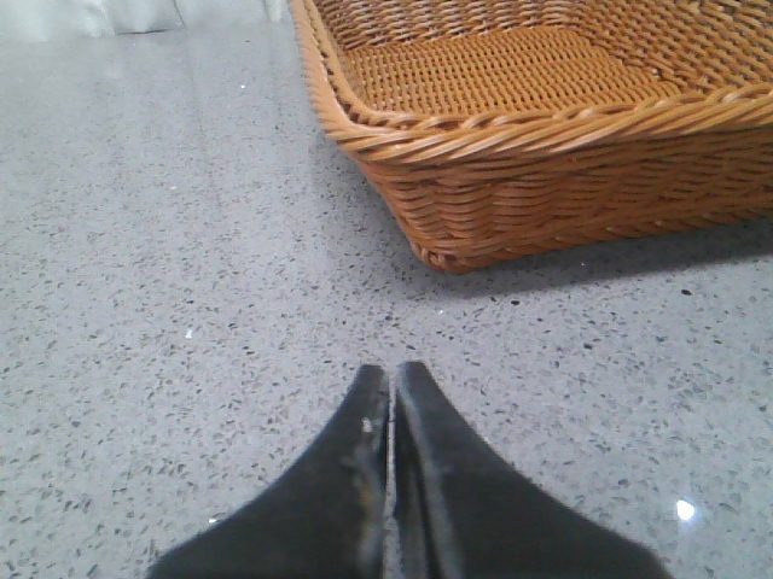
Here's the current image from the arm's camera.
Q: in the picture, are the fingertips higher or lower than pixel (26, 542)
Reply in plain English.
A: In the picture, the fingertips appear higher than pixel (26, 542).
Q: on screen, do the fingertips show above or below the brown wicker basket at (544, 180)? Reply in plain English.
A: In the photo, the fingertips are below the brown wicker basket at (544, 180).
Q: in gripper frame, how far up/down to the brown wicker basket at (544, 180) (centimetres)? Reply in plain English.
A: It's 3.2 cm up in the gripper's frame.
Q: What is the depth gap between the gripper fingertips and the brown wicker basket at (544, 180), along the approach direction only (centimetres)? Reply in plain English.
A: Around 8.4 cm forward.
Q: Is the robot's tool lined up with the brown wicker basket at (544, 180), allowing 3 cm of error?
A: No.
